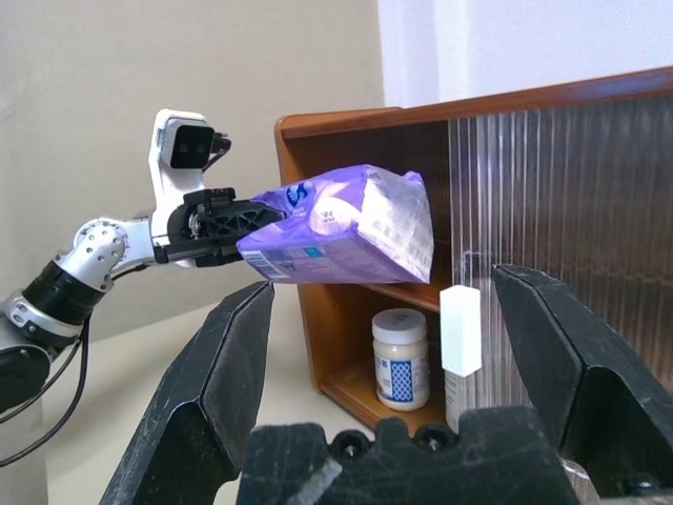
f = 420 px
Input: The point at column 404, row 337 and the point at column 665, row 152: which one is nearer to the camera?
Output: The point at column 665, row 152.
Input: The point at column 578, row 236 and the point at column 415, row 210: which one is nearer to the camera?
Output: The point at column 578, row 236.
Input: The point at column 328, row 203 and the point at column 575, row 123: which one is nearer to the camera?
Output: The point at column 575, row 123.
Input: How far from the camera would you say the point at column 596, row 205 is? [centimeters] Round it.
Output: 21 cm.
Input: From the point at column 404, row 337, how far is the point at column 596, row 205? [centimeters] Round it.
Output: 20 cm.
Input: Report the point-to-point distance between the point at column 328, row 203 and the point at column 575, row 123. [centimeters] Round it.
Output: 13 cm.
